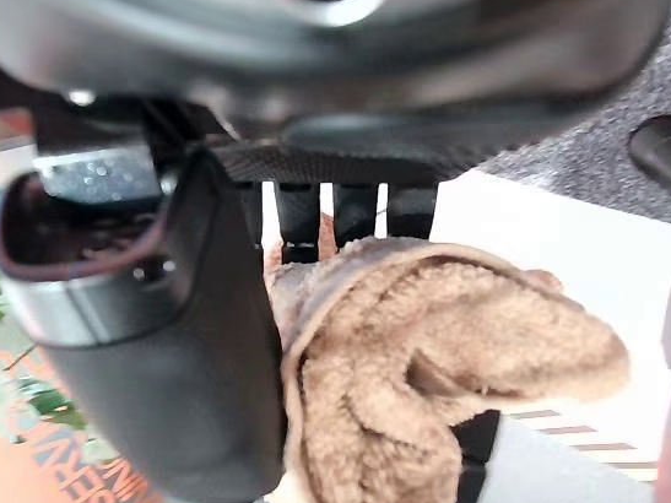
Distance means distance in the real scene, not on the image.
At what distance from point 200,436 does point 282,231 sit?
0.096 metres

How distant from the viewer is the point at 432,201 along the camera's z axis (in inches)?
4.93

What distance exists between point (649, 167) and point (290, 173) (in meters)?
0.569

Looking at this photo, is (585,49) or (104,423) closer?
(585,49)

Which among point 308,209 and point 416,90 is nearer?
point 416,90

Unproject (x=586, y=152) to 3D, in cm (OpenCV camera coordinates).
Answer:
(34.7, -13.6, 53.9)

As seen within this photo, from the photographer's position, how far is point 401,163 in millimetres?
97

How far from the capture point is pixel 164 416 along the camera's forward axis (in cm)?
6.5

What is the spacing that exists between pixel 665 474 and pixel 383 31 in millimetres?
245

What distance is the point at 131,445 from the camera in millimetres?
70

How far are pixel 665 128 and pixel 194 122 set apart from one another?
0.597 meters

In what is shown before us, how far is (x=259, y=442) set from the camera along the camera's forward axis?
3.07 inches

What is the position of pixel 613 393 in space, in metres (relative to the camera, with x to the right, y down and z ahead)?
(0.063, 0.032, 0.085)

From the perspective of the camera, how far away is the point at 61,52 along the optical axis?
0.148 ft

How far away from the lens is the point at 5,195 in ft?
0.180

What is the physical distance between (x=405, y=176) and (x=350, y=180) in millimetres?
15

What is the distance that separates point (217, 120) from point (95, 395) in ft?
0.165

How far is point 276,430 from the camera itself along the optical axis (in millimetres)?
81

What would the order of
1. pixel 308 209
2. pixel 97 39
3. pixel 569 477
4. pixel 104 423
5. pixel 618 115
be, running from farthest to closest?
pixel 569 477 > pixel 618 115 > pixel 308 209 > pixel 104 423 > pixel 97 39

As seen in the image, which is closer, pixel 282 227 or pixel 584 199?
pixel 282 227

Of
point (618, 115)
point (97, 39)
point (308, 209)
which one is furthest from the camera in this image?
point (618, 115)

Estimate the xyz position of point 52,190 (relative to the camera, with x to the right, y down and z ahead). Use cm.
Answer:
(-4.3, -0.9, 5.6)

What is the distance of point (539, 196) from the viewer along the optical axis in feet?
1.958
